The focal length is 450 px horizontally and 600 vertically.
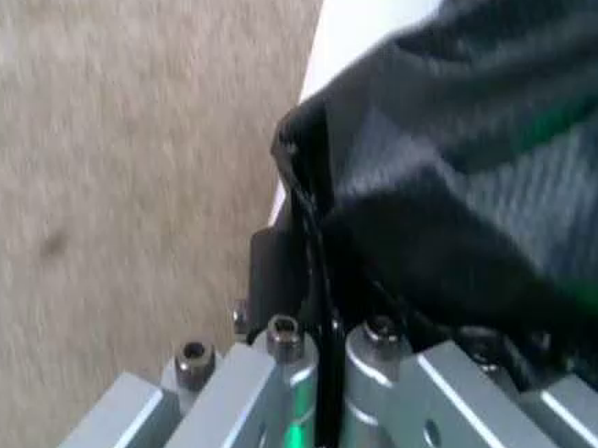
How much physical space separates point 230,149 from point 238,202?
0.038 m

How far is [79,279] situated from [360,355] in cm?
25.4

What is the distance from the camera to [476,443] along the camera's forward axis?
71 mm

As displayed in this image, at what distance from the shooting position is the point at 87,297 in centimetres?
28.8

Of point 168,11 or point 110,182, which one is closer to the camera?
point 110,182

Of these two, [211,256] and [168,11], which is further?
[168,11]

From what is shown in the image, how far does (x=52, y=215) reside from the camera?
299 millimetres

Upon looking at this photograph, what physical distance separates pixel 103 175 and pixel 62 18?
0.401 ft

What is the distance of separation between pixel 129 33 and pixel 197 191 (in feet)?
0.427

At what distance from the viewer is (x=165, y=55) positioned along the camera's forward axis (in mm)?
377

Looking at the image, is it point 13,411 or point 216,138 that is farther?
point 216,138

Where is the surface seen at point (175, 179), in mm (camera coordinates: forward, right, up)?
(339, -96, 26)

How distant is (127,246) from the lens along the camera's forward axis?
308mm

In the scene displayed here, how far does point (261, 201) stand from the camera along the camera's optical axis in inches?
13.98

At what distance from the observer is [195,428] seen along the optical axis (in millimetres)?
71

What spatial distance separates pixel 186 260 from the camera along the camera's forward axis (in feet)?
1.046

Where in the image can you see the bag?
(516, 103)

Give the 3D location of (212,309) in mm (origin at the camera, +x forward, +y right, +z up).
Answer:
(312, -61, -45)
